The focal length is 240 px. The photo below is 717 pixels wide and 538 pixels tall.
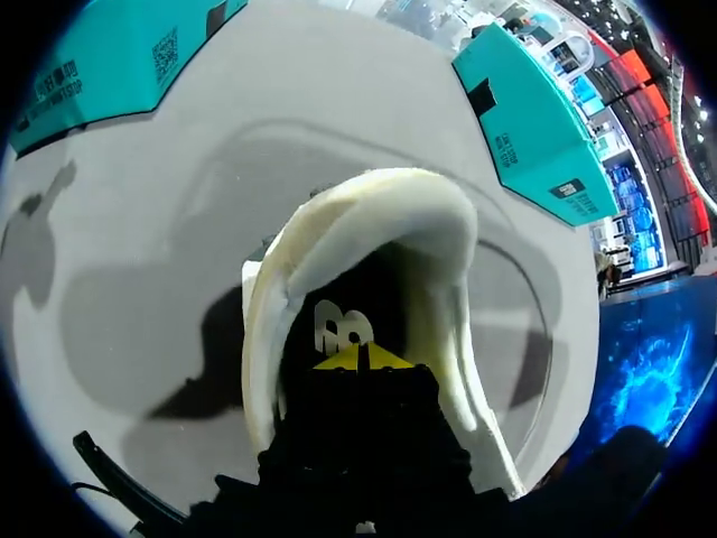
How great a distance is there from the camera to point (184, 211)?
0.12 metres

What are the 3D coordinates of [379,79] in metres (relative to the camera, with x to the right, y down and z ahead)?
(0.018, -0.211, 0.222)

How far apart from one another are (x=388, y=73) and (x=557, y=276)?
1.334 feet

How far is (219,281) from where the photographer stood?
0.413ft

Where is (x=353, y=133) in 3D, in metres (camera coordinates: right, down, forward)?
(-0.009, -0.108, 0.188)

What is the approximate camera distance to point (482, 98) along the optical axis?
0.28m

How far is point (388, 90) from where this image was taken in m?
0.22

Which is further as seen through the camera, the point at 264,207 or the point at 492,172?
the point at 492,172

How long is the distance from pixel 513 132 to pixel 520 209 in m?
0.11

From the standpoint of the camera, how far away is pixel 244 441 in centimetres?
10.7

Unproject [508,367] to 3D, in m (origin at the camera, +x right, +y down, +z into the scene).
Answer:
(0.163, 0.123, 0.212)

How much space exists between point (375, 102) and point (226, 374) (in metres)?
0.27

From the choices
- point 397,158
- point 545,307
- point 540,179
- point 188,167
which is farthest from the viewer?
point 545,307

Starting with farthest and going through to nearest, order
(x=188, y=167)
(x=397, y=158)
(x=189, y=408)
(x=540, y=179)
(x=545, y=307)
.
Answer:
(x=545, y=307) > (x=540, y=179) > (x=397, y=158) > (x=188, y=167) > (x=189, y=408)

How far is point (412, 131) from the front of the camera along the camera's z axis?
0.22 meters

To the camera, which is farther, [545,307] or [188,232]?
[545,307]

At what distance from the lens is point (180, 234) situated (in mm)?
120

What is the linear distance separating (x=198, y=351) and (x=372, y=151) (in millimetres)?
201

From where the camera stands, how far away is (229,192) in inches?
5.43

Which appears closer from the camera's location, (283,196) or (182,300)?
(182,300)

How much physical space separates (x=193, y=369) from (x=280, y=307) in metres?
0.11

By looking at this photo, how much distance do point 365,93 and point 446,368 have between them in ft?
0.82

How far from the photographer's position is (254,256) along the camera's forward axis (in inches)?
5.42
